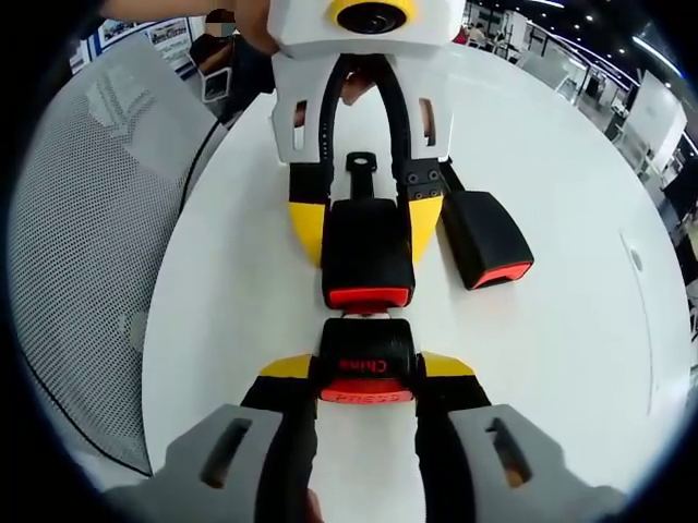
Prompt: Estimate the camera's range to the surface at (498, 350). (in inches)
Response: Approximately 4.8in.

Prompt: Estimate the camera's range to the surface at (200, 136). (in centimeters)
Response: It's 21.9cm away.

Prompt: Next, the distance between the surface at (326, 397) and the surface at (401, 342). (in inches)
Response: It's about 1.9in.

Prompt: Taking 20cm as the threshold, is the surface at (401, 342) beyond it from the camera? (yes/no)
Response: no

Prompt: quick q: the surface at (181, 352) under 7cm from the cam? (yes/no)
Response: no

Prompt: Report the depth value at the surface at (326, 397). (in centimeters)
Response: 10.1cm or so.

